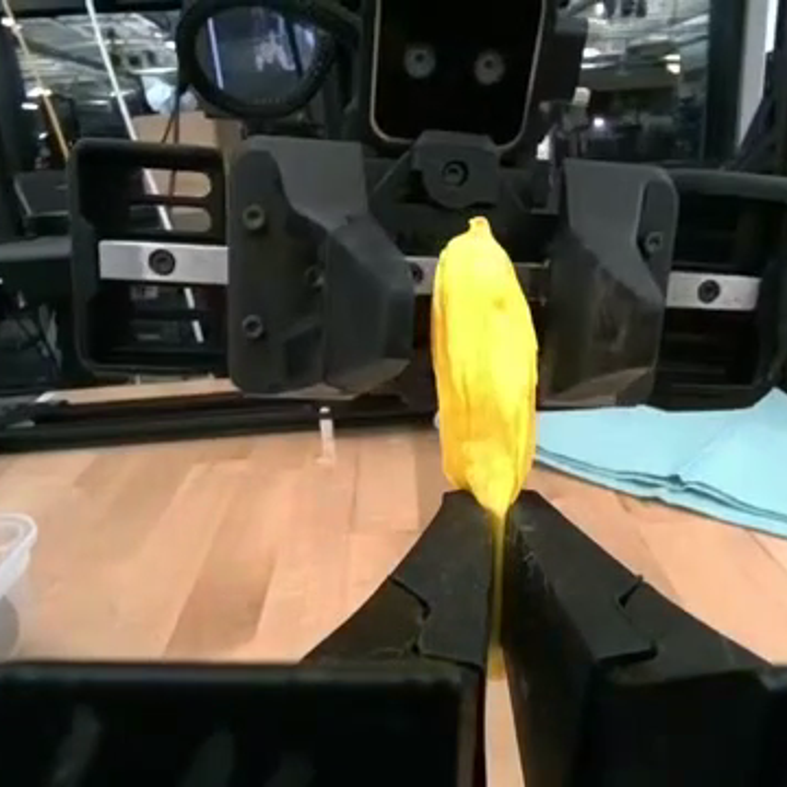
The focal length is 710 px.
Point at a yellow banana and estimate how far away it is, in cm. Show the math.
Position in the image: (482, 320)
Edges: (440, 426), (534, 426)
Apparent size = 534 − 440 = 94 px
True size ≈ 1.5 cm
Distance from the camera = focal length × true size / apparent size = 710 × 1.5 / 94 = 11.3 cm
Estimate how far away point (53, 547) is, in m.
0.481
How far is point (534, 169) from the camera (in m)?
0.200
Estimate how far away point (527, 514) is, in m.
0.095
